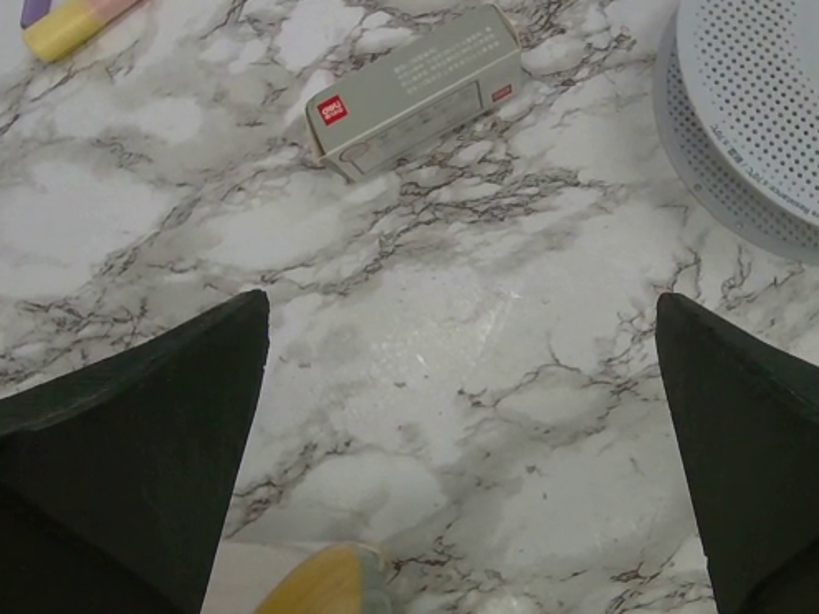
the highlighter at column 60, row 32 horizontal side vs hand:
left
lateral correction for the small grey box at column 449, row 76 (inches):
0.5 to the left
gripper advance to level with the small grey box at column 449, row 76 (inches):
7.3
